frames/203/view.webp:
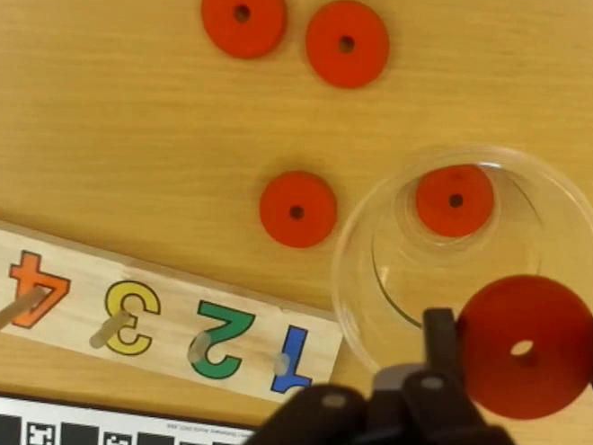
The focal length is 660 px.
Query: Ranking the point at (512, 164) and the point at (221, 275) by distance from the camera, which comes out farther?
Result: The point at (221, 275).
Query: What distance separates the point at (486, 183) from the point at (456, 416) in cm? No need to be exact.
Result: Around 19 cm.
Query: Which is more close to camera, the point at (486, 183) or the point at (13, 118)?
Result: The point at (486, 183).
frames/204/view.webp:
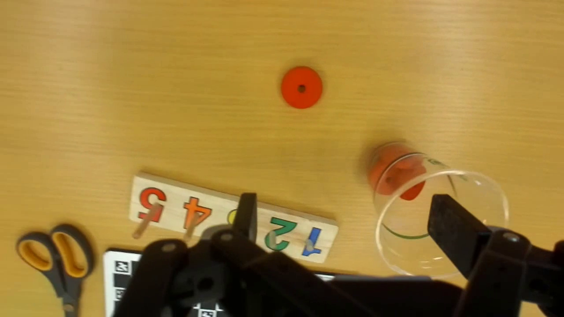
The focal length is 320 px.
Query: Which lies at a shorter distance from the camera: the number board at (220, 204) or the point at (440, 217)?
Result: The point at (440, 217).
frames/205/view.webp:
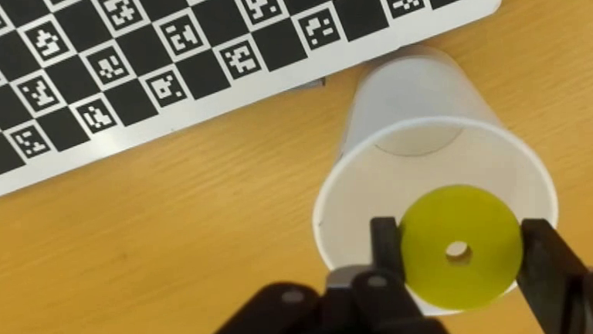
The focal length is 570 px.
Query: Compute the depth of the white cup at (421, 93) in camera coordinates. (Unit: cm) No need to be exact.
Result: Around 20 cm.
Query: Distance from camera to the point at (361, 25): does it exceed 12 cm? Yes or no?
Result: Yes.
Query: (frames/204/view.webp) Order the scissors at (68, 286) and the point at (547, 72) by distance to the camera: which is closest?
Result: The point at (547, 72).
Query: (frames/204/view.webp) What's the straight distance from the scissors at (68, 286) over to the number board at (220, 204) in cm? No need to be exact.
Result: Around 21 cm.
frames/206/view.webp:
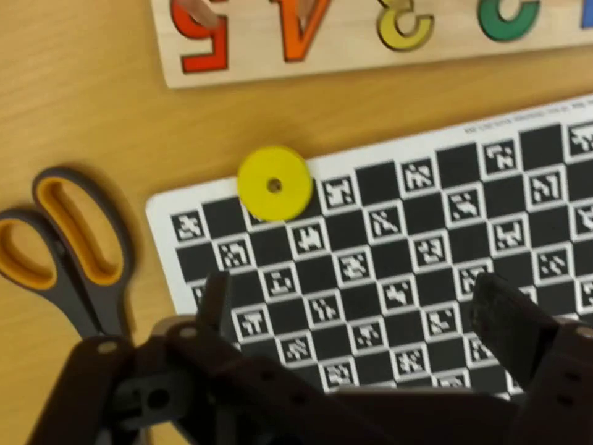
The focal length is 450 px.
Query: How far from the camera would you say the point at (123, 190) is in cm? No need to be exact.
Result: Around 23 cm.
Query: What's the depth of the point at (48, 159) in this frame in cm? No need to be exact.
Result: Around 23 cm.
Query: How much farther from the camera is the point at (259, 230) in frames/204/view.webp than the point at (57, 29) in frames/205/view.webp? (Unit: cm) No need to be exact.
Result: 8 cm.
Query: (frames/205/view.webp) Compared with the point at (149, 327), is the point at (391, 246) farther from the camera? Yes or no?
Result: No.
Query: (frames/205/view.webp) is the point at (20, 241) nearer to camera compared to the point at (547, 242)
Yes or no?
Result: No.
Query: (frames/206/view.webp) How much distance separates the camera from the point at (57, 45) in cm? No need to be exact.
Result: Around 21 cm.
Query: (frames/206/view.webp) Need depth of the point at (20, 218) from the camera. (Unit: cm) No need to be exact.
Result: Around 22 cm.
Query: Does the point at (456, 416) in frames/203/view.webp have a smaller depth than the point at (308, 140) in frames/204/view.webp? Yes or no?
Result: Yes.
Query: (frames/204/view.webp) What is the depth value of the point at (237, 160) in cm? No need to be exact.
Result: Around 32 cm.
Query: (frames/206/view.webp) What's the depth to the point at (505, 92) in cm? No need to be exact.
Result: Around 22 cm.
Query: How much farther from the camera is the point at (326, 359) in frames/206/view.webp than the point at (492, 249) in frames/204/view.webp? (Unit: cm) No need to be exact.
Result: 14 cm.
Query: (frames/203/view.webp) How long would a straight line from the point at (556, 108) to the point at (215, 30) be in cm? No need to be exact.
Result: Around 16 cm.
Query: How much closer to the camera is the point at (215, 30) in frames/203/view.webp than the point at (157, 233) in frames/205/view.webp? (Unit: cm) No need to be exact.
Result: 5 cm.
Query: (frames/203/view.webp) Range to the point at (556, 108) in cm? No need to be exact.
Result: Around 30 cm.
